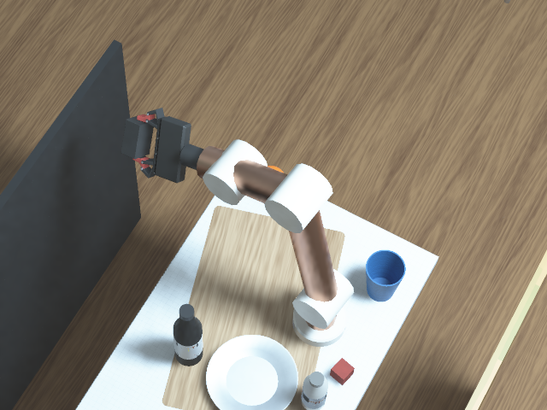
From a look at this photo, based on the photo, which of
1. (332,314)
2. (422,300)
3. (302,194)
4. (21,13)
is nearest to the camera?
(302,194)

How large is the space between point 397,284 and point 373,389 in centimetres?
73.6

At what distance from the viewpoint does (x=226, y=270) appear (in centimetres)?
309.1

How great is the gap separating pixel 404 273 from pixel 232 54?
1.325 metres

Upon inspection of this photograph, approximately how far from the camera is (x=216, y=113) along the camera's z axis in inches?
157.70

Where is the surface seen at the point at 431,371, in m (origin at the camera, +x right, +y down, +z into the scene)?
(0.411, 0.433, 3.671)

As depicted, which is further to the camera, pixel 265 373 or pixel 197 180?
pixel 197 180

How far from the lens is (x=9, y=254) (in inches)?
120.53

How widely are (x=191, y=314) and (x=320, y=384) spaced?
0.978 feet

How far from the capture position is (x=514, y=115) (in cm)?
403.5

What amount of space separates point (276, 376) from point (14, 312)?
2.220 ft

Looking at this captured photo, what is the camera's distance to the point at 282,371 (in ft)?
9.771

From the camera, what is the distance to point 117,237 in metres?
3.732

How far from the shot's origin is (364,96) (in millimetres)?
4047

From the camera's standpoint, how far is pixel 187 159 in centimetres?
281.2

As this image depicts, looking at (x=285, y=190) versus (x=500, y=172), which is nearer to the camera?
(x=285, y=190)

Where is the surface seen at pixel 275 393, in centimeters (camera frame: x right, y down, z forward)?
(0.4, 39.6, 296.0)
